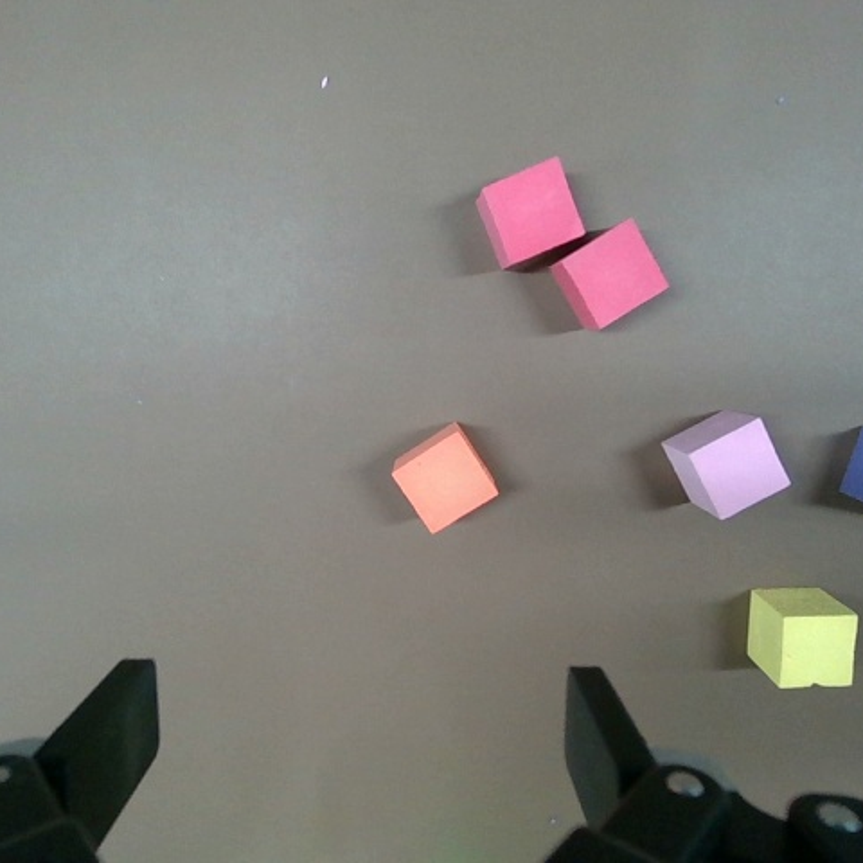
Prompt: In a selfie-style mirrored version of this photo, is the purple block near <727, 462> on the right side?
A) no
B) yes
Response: A

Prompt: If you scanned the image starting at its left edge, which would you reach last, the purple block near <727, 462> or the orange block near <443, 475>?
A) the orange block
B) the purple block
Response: B

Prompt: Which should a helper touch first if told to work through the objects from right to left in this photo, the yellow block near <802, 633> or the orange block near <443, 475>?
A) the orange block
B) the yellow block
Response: B

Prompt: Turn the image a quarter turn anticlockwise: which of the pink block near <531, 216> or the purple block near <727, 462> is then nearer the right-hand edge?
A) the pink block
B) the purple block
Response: B

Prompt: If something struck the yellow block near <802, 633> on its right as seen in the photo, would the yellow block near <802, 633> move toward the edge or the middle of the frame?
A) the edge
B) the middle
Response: B

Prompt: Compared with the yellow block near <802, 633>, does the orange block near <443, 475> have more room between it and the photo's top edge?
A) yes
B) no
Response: B

